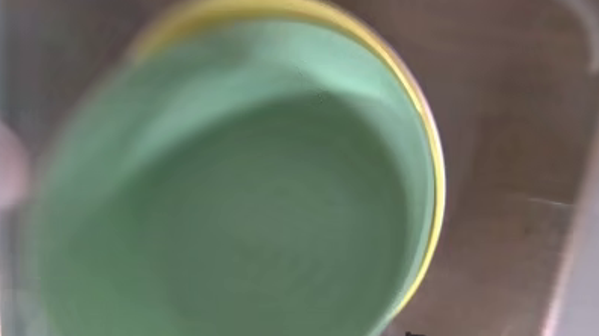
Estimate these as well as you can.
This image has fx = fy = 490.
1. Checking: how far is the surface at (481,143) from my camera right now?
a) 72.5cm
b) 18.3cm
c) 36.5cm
b
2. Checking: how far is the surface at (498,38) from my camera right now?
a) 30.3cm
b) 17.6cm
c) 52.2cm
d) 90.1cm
b
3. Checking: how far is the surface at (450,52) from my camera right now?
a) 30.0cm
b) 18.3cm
b
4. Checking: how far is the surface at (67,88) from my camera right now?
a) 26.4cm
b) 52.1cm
a
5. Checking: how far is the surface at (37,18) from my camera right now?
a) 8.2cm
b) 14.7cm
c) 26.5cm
c
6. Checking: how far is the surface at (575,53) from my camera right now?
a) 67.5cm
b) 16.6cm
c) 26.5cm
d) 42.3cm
b
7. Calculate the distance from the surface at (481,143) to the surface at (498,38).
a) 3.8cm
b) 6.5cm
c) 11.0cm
a
